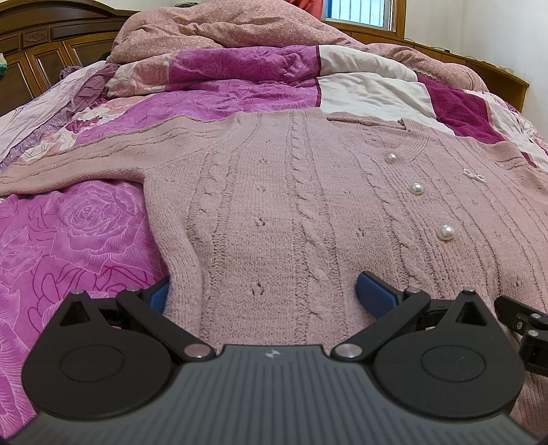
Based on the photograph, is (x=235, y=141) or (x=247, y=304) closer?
(x=247, y=304)

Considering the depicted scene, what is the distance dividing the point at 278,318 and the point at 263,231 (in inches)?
2.47

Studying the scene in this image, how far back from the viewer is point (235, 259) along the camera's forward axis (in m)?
0.144

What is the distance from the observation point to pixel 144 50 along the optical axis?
580 mm

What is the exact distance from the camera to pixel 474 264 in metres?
0.134

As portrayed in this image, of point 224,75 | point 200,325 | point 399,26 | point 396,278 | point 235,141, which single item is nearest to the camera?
point 200,325

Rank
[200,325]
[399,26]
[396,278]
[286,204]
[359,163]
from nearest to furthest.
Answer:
[200,325] < [396,278] < [286,204] < [359,163] < [399,26]

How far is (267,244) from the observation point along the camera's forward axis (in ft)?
0.510

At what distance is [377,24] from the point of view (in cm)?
208.7

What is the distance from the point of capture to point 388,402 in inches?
1.56

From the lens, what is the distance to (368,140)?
31.5 centimetres

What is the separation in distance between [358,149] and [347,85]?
0.360 meters

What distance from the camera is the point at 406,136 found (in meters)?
0.329

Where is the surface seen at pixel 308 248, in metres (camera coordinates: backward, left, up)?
(-0.153, -0.020, -0.020)

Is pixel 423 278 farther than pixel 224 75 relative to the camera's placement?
No

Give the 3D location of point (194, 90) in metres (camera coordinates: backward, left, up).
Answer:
(-0.586, 0.207, 0.324)

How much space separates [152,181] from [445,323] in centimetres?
21.1

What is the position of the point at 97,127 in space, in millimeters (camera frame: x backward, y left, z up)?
(-385, 338, 168)

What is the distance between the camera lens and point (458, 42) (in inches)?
70.90

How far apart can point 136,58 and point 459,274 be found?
2.848 ft

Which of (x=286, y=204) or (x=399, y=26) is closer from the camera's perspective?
(x=286, y=204)

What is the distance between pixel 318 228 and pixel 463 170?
9.00 inches

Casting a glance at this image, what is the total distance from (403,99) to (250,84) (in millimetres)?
367
